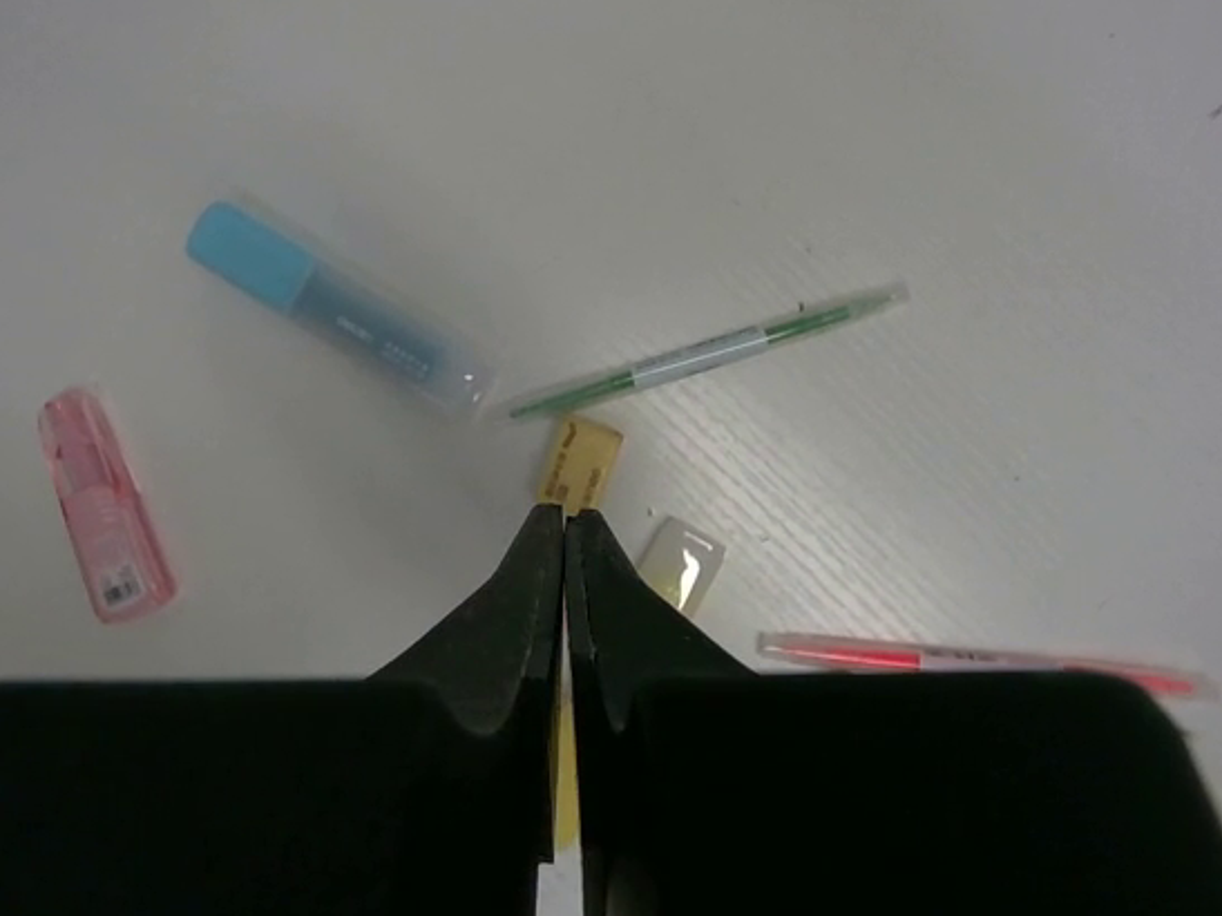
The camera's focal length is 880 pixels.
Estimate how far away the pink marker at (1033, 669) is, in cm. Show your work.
Physical size ≈ 15.5 cm
Endpoints: (757, 646), (1211, 684)
Size in pixels = √((1211 − 757)² + (684 − 646)²) = 456 px
Depth = focal length × physical size / size in pixels = 880 × 15.5 / 456 = 29.9 cm
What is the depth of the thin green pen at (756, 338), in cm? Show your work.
Physical size ≈ 14.6 cm
Endpoints: (511, 417), (905, 291)
Size in pixels = √((905 − 511)² + (417 − 291)²) = 414 px
Depth = focal length × physical size / size in pixels = 880 × 14.6 / 414 = 31.0 cm
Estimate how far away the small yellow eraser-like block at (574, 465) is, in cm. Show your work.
Physical size ≈ 2.1 cm
Endpoints: (548, 457), (607, 477)
Size in pixels = √((607 − 548)² + (477 − 457)²) = 62 px
Depth = focal length × physical size / size in pixels = 880 × 2.1 / 62 = 29.8 cm
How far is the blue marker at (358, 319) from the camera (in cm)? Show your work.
Physical size ≈ 11.7 cm
Endpoints: (198, 223), (484, 394)
Size in pixels = √((484 − 198)² + (394 − 223)²) = 333 px
Depth = focal length × physical size / size in pixels = 880 × 11.7 / 333 = 30.9 cm
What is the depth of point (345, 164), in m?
0.32
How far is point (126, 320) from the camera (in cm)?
32.3
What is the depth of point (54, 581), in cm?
32.0
